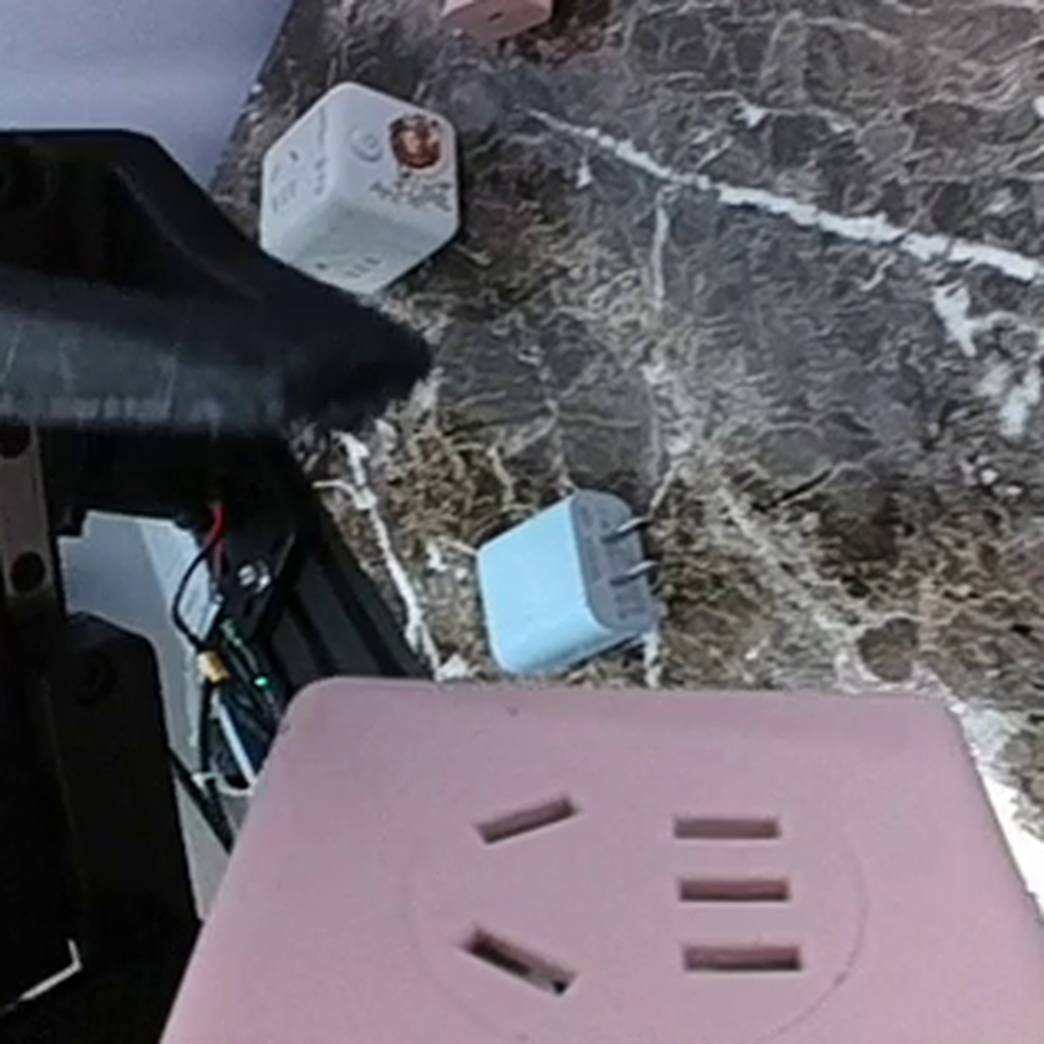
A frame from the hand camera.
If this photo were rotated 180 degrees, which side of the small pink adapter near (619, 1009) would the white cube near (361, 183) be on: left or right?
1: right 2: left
1: right
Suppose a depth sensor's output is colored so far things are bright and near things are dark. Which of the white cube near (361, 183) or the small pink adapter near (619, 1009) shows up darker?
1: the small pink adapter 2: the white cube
1: the small pink adapter
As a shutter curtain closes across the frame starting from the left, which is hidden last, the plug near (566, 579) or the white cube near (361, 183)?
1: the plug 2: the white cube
1: the plug
